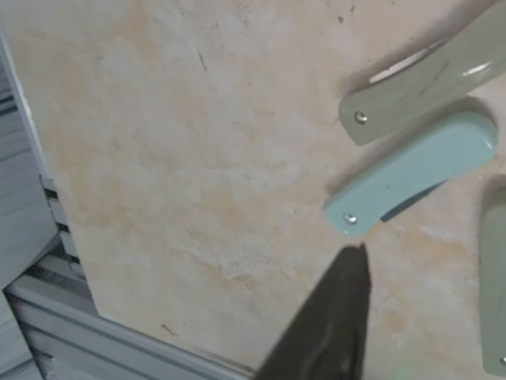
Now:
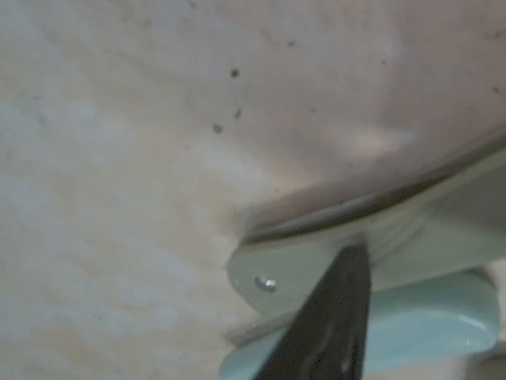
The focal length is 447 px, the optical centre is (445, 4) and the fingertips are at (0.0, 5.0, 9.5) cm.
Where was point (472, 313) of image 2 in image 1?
[480, 135]
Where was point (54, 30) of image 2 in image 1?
out of view
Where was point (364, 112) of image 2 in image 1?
[419, 1]
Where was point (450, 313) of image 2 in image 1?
[466, 127]
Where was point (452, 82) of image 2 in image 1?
out of view
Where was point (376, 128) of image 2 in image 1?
[426, 11]
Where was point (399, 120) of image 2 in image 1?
[437, 5]
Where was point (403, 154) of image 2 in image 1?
[439, 27]
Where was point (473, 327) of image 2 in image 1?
[481, 140]
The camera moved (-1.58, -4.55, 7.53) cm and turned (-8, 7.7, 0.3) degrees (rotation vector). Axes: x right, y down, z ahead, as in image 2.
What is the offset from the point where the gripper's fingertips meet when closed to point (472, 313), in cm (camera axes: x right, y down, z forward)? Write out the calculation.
Same point in image 1: (480, 135)
Lens distortion: small
With the camera's turn undone = (480, 135) rotated by (8, -7.7, -0.3) degrees = (420, 69)
Parallax in y = 69 - 313 = -244 px
Pixels from centre = 69 - 4 = 65 px
Depth = (focal length · move down - pixels from centre · move ahead) / parallax = (447 · (-4.55) - 65 · 7.53) / (-244) = (-2033.85 - 489.45) / (-244) = -2523.3 / (-244) = 10.3 cm
Right of the camera ≈ 0.6 cm
Down from the camera ≈ 6.6 cm
From the fingertips = (right, down, depth) - fingertips = (0.6, 6.6, 10.3) - (0.0, 5.0, 9.5) = (0.6, 1.6, 0.8) cm
Between the fingers? maybe
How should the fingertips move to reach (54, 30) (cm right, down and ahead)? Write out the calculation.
Same point in image 1: out of view, so can't triangulate
Depth by eye ≈ 9.5 cm
Right of the camera = (x - centre x) · depth / focal length = (54 - 445) · 9.5 / 447 = -8.3 cm
Down from the camera = (y - centre y) · depth / focal length = (30 - 4) · 9.5 / 447 = 0.6 cm
From the fingertips = (right, down, depth) - fingertips = (-8.3, 0.6, 9.5) - (0.0, 5.0, 9.5) = (-8.3, -4.4, 0.0) cm
Between the fingers? no
